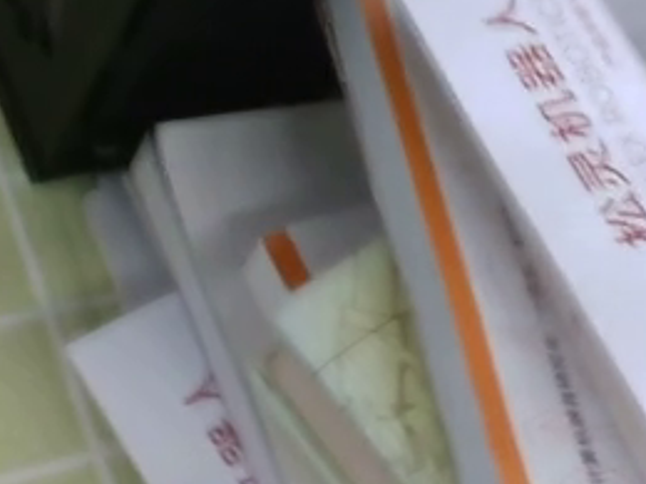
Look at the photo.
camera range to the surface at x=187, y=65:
33.2 centimeters
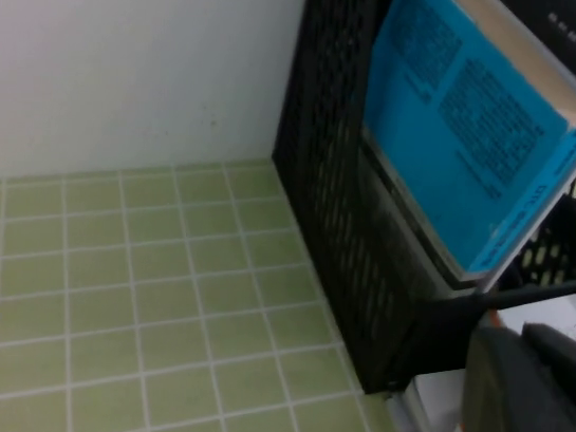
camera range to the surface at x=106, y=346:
42.3 centimeters
